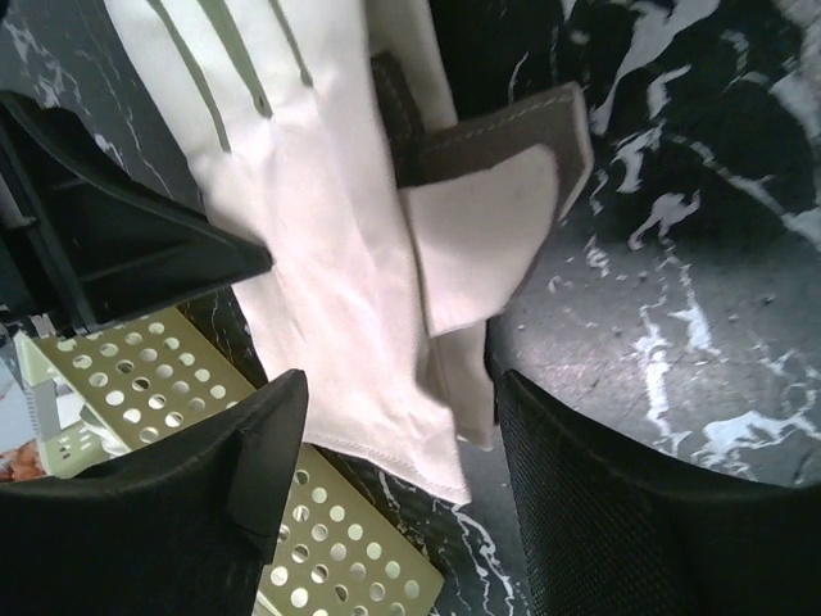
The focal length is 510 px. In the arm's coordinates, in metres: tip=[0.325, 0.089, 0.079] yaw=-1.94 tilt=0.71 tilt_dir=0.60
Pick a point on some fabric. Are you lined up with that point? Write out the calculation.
Fabric: at (382, 270)
Going straight down, the gripper lands at: (453, 338)
Offset right in the image: about -0.027 m
Offset up in the image: about 0.020 m
Image right, in the arm's axes = (cos(yaw), sin(yaw)) = (cos(-1.94), sin(-1.94)) = (-0.361, -0.933)
Image up, in the arm's axes = (-sin(yaw), cos(yaw)) = (0.933, -0.361)
Move = offset right * image right + offset up * image up = -0.027 * (-0.361, -0.933) + 0.020 * (0.933, -0.361) = (0.028, 0.018) m
Target = tip + move = (0.325, 0.089) + (0.028, 0.018) = (0.353, 0.107) m
Length of the move = sqrt(0.028^2 + 0.018^2) = 0.033 m
Lined up (within 0.02 m)? 0.033 >= 0.02, so no
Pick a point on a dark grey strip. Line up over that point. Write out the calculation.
Dark grey strip: at (198, 76)
Going straight down, the gripper lands at: (453, 338)
Offset right in the image: about -0.129 m
Offset up in the image: about 0.076 m
Image right, in the arm's axes = (cos(yaw), sin(yaw)) = (cos(-1.94), sin(-1.94)) = (-0.361, -0.933)
Image up, in the arm's axes = (-sin(yaw), cos(yaw)) = (0.933, -0.361)
Move = offset right * image right + offset up * image up = -0.129 * (-0.361, -0.933) + 0.076 * (0.933, -0.361) = (0.117, 0.093) m
Target = tip + move = (0.325, 0.089) + (0.117, 0.093) = (0.442, 0.182) m
Length of the move = sqrt(0.117^2 + 0.093^2) = 0.149 m
Already lined up (within 0.02 m)? 0.149 >= 0.02, so no
